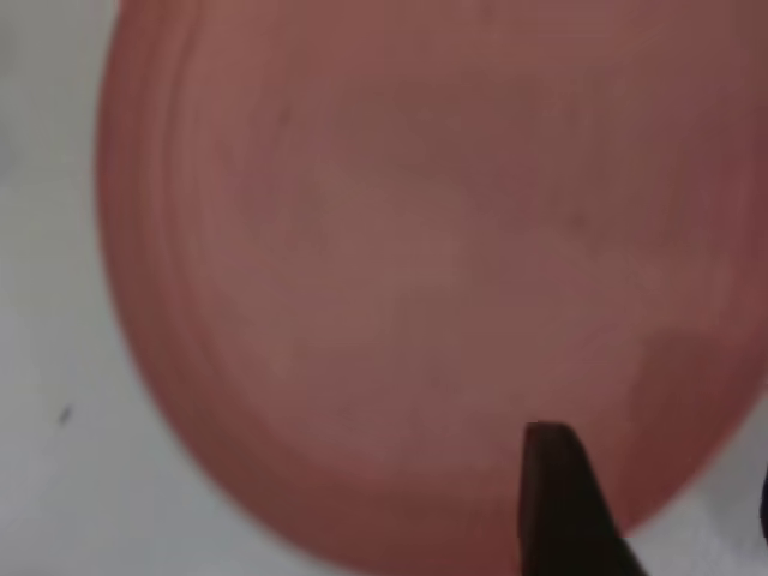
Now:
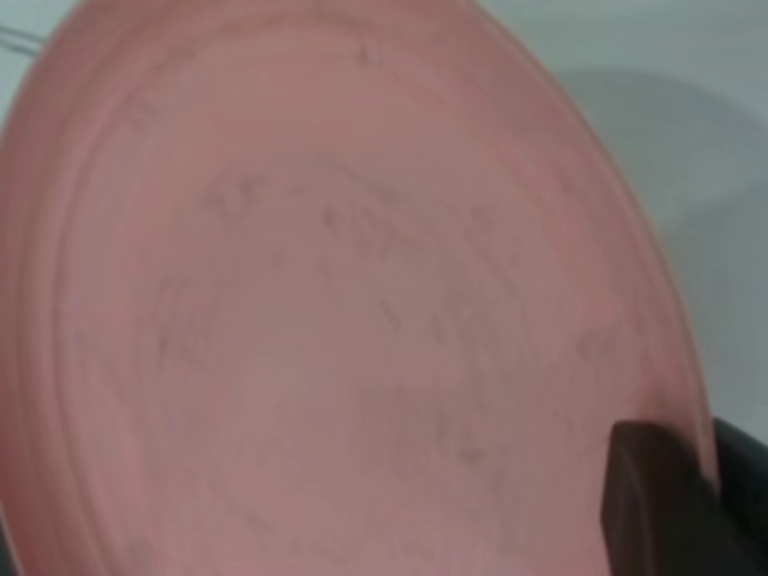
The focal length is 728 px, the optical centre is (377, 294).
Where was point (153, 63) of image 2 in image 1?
out of view
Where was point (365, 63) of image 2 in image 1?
out of view
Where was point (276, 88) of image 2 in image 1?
out of view
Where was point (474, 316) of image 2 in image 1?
out of view
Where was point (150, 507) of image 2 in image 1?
out of view
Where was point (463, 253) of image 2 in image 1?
out of view
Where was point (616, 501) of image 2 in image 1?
on the gripper
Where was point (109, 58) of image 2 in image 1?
out of view
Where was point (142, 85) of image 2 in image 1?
out of view
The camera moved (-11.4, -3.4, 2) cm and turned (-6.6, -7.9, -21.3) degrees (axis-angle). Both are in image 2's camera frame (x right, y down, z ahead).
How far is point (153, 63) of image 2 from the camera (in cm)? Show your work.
Match in image 1: out of view, so can't triangulate
Estimated depth ~ 18.8 cm
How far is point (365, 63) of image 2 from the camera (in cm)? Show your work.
Match in image 1: out of view, so can't triangulate
Estimated depth ~ 15.8 cm
